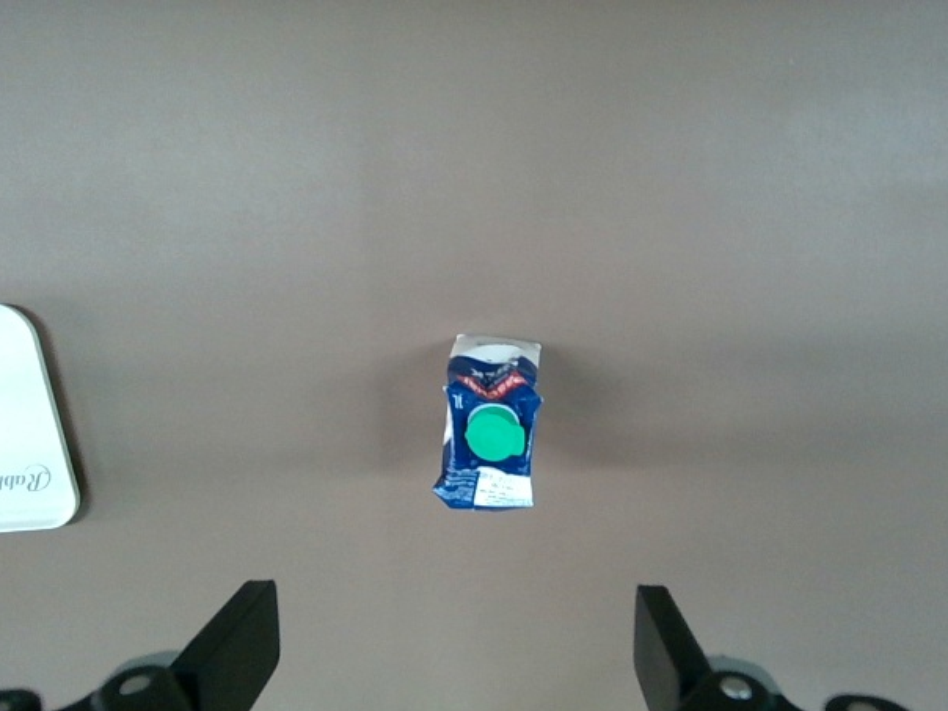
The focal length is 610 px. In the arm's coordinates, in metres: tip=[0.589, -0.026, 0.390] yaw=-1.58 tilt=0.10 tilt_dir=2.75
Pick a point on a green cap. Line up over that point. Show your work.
Green cap: pixel (493, 435)
Spot straight below the gripper: (493, 413)
Error right in the image ≈ 0.000 m
Error up in the image ≈ -0.013 m
Image right, in the arm's axes = (cos(yaw), sin(yaw)) = (cos(-1.58), sin(-1.58)) = (-0.009, -1.000)
Image up, in the arm's axes = (-sin(yaw), cos(yaw)) = (1.000, -0.009)
Move = error right · image right + error up · image up = 0.000 · (-0.009, -1.000) + (-0.013) · (1.000, -0.009) = (-0.013, 0.000) m
Goal = tip + move = (0.589, -0.026) + (-0.013, 0.000) = (0.576, -0.026) m
Distance to move = √((-0.013)² + 0.000²) = 0.013 m
Already lined up (within 0.02 m)? 0.013 < 0.02, so yes
